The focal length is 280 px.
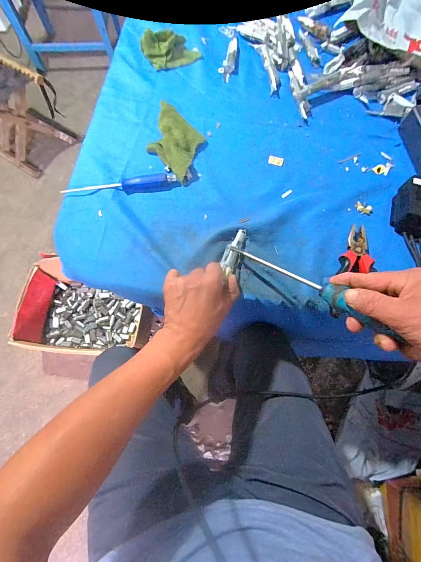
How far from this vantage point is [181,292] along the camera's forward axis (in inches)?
13.84

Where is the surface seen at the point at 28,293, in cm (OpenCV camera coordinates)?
(-58.6, 4.1, 88.9)

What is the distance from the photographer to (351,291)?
0.916 ft

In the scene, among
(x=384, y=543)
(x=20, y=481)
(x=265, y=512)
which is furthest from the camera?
(x=384, y=543)

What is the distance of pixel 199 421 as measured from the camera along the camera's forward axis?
915 mm

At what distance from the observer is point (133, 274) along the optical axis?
16.56 inches

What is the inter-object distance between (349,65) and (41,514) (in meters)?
0.838

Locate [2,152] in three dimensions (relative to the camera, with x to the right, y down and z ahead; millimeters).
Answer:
(-976, -601, 1289)

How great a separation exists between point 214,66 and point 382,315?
0.606 metres

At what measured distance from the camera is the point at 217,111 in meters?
0.543

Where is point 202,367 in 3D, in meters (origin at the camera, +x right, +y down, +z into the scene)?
(-0.028, 0.298, 0.952)

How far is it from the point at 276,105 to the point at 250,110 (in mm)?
54

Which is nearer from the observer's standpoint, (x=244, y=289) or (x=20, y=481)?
(x=20, y=481)

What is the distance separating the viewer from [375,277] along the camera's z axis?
0.277m

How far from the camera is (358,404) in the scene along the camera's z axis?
0.813 metres

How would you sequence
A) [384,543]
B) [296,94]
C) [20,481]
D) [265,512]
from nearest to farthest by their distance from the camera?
[20,481]
[265,512]
[296,94]
[384,543]

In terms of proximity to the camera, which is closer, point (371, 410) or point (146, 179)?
point (146, 179)

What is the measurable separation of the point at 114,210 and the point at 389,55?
2.145ft

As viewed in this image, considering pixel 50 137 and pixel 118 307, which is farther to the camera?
pixel 50 137

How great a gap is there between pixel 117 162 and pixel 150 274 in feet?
0.736

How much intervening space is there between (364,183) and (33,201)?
1280 millimetres

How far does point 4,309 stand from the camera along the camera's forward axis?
3.397 ft

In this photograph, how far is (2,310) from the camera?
1.032 m
